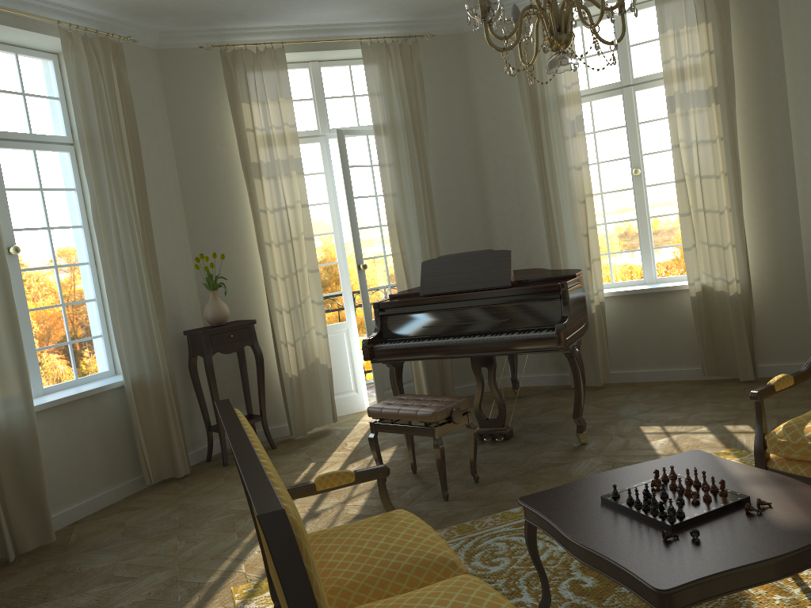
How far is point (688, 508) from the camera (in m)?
2.53
